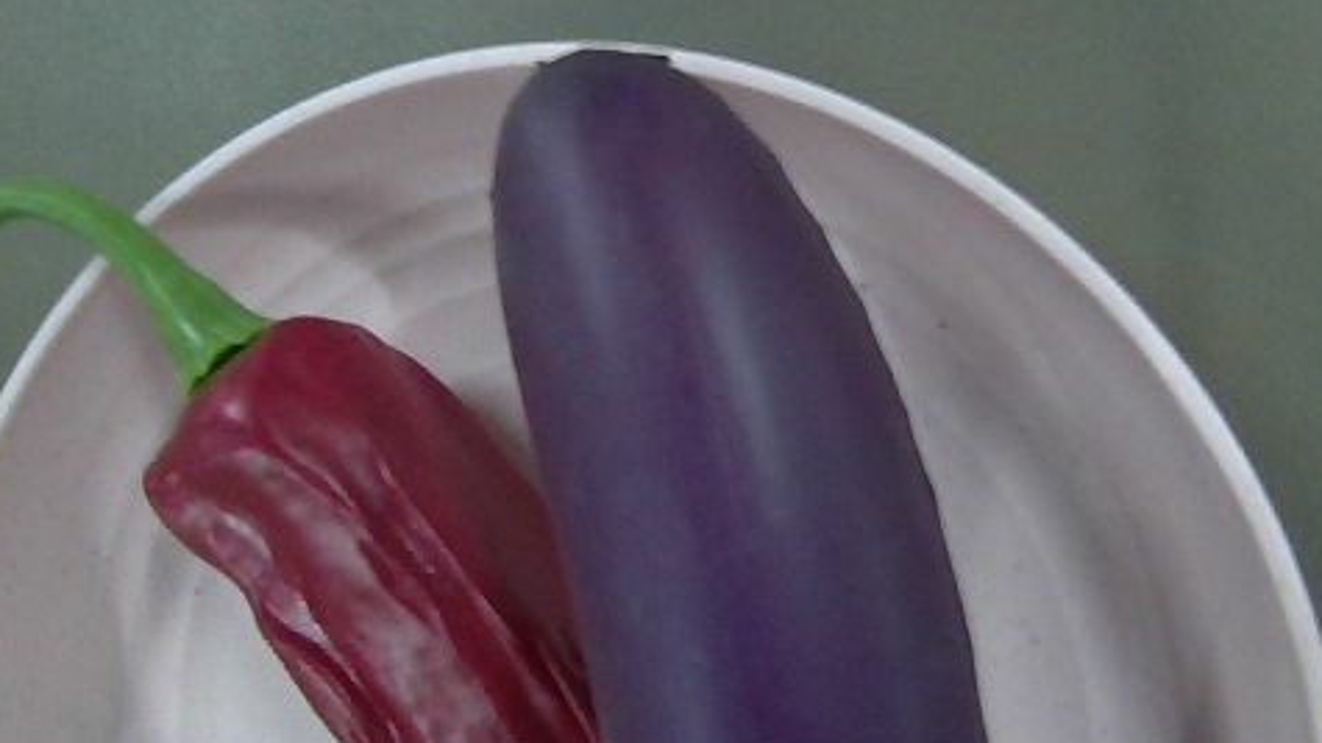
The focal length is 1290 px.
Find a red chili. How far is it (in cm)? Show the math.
Position in the image: (385, 544)
Edge pixels: (273, 649), (526, 481)
Size in pixels = sqrt((526 - 273)**2 + (649 - 481)**2) = 304 px
Actual size ~ 3.9 cm
Distance from the camera = focal length * actual size / size in pixels = 1290 * 3.9 / 304 = 16.5 cm
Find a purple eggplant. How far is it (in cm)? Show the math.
Position in the image: (775, 641)
Edge pixels: (580, 606), (941, 538)
Size in pixels = sqrt((941 - 580)**2 + (606 - 538)**2) = 367 px
Actual size ~ 3.5 cm
Distance from the camera = focal length * actual size / size in pixels = 1290 * 3.5 / 367 = 12.3 cm
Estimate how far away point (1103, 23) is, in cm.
18.1
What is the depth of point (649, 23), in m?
0.197
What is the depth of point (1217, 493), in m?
0.152
